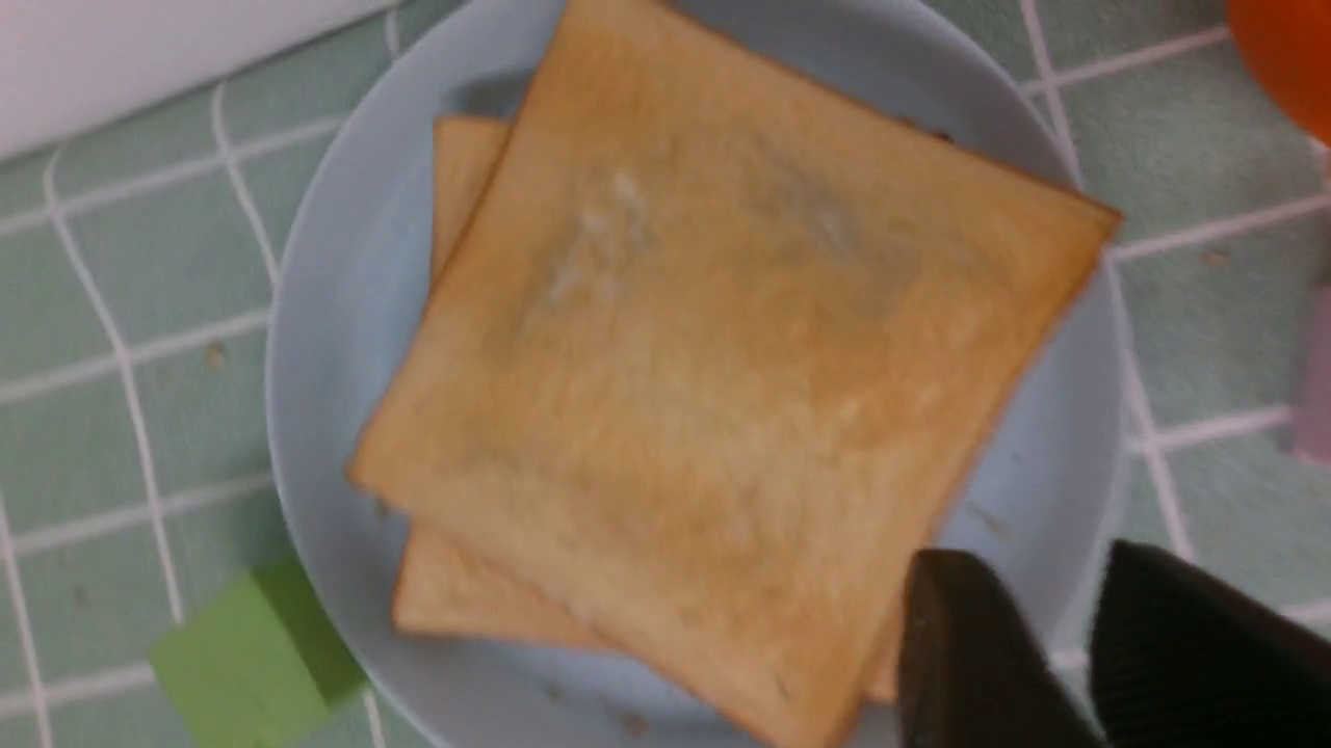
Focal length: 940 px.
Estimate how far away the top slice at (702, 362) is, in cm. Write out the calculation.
Actual size ≈ 11.5 cm
Edges: (458, 247), (956, 483)
Size in pixels = √((956 − 458)² + (483 − 247)²) = 551 px
Depth = focal length × actual size / size in pixels = 940 × 11.5 / 551 = 19.6 cm
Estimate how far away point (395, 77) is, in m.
0.239
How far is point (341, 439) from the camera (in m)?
0.242
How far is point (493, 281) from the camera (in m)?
0.202
